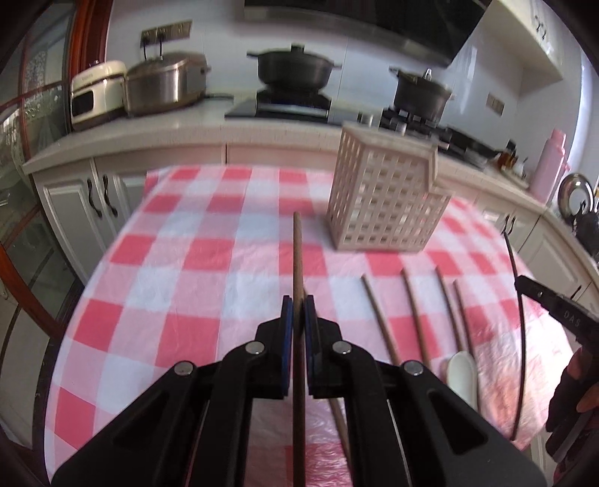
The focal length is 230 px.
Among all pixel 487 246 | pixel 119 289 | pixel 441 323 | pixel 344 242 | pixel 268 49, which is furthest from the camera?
pixel 268 49

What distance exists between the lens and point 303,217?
0.348m

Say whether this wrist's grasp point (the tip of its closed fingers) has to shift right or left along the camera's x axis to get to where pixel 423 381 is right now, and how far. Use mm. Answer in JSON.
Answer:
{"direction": "right", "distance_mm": 38}

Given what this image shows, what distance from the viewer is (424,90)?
0.546 m

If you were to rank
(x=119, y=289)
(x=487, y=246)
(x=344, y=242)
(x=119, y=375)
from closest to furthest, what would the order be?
(x=119, y=375), (x=119, y=289), (x=344, y=242), (x=487, y=246)

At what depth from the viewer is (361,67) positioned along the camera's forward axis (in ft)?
2.515

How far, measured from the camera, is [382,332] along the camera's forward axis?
21.2cm

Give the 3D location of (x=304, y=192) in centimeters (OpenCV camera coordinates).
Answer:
(1.1, -9.7, 41.0)

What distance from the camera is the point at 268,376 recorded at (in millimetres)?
64

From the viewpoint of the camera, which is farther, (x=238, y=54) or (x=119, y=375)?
(x=238, y=54)

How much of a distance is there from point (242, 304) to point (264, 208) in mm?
176

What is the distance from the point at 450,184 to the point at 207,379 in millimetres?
675

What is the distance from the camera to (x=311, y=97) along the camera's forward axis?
1.866ft

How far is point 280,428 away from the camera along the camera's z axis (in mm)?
136

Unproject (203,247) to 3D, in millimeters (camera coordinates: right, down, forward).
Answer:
(-118, 1, 271)

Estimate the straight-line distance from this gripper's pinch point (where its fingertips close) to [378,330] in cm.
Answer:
12.7

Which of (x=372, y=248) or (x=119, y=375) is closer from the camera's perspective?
(x=119, y=375)

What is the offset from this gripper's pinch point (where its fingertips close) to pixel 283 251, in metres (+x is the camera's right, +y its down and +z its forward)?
(-0.018, -0.028, 0.154)

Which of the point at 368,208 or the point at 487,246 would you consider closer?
the point at 368,208

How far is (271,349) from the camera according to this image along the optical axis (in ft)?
0.247

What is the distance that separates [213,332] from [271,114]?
510 mm

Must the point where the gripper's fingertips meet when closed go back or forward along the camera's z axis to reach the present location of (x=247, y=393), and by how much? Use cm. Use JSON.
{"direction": "back", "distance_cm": 7.5}

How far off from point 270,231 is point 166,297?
161 millimetres

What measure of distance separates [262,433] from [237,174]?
43.1cm

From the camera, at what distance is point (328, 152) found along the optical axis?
45.8 cm

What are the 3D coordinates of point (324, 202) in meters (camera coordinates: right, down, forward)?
(0.044, -0.075, 0.392)

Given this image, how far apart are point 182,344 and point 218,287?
7.4 cm
